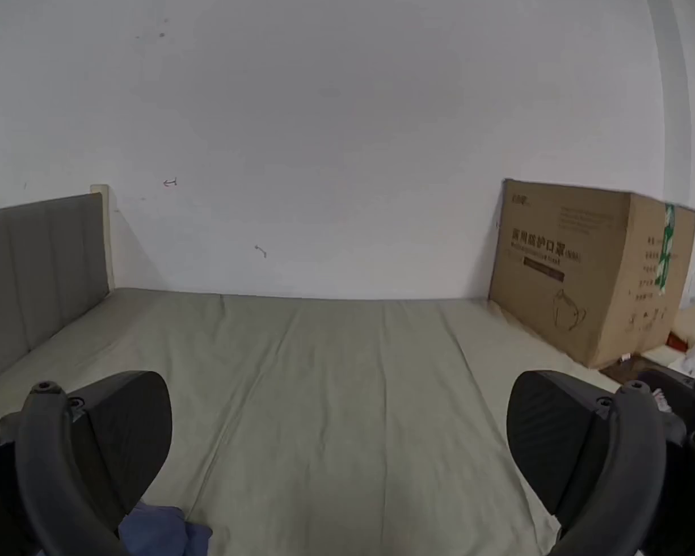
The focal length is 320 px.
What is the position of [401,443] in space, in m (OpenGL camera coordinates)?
(0.096, -0.296, -0.527)

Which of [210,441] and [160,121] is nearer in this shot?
[210,441]

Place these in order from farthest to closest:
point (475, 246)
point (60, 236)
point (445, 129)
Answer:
point (475, 246), point (445, 129), point (60, 236)

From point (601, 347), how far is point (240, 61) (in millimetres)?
1427

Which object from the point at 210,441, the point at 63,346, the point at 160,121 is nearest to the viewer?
the point at 210,441

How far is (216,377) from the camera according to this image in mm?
653

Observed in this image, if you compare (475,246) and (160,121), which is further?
(475,246)

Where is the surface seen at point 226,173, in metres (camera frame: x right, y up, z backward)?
(-0.405, 0.339, -0.988)

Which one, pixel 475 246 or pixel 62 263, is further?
pixel 475 246

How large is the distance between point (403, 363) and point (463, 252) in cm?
62.0

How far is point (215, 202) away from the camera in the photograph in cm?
101.3

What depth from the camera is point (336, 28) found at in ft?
2.869

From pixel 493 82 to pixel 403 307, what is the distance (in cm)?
93.2

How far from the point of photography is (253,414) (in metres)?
0.562

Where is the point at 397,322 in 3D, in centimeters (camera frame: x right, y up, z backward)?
(15.8, -14.4, -102.2)

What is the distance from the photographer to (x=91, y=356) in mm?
604

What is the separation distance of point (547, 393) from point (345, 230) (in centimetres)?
105.8

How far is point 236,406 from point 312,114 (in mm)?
887

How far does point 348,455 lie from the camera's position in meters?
0.495

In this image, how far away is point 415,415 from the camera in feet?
1.974

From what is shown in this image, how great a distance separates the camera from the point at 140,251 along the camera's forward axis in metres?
1.019

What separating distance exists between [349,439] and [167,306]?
73.4 centimetres

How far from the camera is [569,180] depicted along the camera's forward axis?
117.1 centimetres
